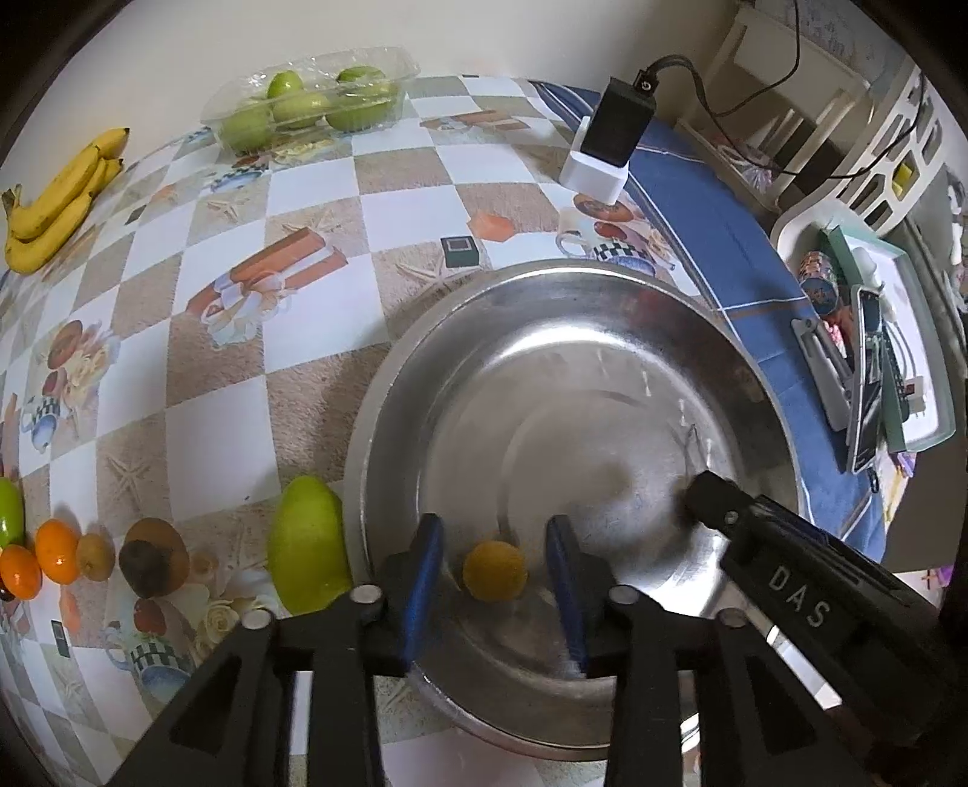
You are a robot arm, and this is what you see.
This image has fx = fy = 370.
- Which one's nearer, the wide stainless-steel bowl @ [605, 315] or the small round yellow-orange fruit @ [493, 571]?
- Out of the wide stainless-steel bowl @ [605, 315] and the small round yellow-orange fruit @ [493, 571], closest to the camera is the small round yellow-orange fruit.
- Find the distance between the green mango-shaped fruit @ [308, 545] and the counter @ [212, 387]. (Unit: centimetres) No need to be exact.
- The distance from the green mango-shaped fruit @ [308, 545] to the counter @ [212, 387] is 11 cm.
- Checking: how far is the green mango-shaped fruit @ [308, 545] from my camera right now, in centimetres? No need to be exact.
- The depth of the green mango-shaped fruit @ [308, 545] is 11 cm.
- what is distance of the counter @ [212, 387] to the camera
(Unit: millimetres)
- Seen from the camera, the counter @ [212, 387] lies at a depth of 152 mm.
